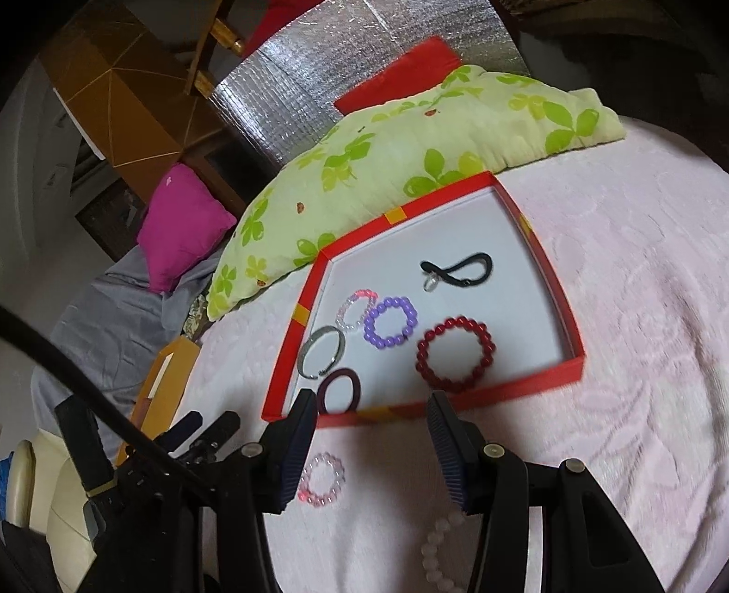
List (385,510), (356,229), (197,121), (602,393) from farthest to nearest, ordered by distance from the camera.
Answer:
(197,121) → (356,229) → (385,510) → (602,393)

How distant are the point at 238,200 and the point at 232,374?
0.76 meters

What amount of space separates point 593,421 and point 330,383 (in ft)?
0.72

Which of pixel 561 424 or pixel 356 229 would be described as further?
pixel 356 229

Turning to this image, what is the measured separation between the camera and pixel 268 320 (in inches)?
17.35

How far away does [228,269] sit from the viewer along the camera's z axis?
58.5cm

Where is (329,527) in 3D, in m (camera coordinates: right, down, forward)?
(-0.028, 0.173, 0.161)

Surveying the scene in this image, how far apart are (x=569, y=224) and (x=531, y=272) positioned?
82mm

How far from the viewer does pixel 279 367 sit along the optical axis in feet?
0.94

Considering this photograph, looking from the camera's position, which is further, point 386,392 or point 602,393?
point 386,392

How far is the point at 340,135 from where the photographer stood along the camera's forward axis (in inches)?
21.28

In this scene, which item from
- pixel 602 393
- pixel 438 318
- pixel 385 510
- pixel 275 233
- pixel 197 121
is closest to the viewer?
pixel 602 393

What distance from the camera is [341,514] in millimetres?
165

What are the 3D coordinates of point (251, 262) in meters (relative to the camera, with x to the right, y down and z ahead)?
(-0.219, -0.069, 0.520)

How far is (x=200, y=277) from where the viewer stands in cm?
76.8

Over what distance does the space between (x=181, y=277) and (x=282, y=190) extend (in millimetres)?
539

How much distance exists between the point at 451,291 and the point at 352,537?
0.716 feet

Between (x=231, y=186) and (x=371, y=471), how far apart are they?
3.397 ft

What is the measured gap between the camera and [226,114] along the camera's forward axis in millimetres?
847

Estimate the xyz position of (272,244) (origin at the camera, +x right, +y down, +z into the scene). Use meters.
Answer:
(-0.165, -0.096, 0.490)

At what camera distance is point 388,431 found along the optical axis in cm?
19.4

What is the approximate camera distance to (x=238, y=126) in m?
0.88

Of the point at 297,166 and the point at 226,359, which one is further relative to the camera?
the point at 297,166
